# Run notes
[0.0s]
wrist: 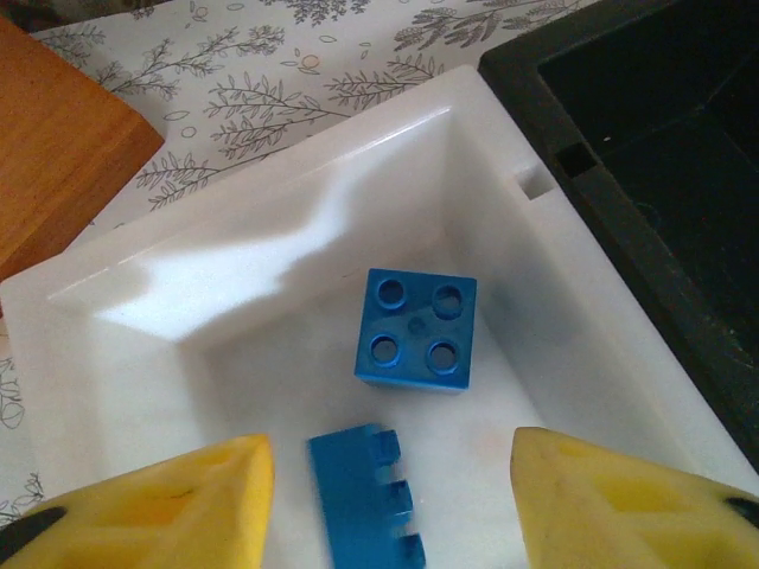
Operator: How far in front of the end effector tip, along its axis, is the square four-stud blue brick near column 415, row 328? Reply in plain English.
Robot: Looking down the gripper's axis, the fingertips are behind the square four-stud blue brick near column 415, row 328 by 4.1cm.
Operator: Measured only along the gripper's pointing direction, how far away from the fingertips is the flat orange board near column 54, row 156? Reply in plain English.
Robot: Ignoring sideways offset, the flat orange board near column 54, row 156 is ahead of the fingertips along the gripper's pointing direction by 11.8cm.
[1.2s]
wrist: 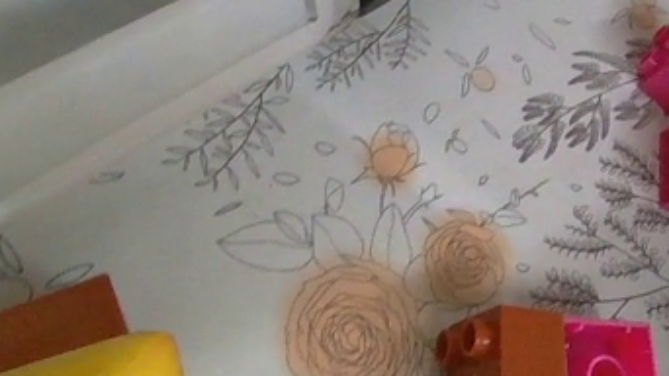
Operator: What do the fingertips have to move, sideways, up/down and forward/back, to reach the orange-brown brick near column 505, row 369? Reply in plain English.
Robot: Relative to the gripper's fingertips, the orange-brown brick near column 505, row 369 is positioned 1.7cm right, 7.3cm down and 6.9cm forward.
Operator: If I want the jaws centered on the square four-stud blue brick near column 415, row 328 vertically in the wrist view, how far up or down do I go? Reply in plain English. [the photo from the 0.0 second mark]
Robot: To line the gripper up with the square four-stud blue brick near column 415, row 328 in its own frame, it must move 0.5cm up.
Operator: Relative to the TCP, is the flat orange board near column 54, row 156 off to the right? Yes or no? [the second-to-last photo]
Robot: no
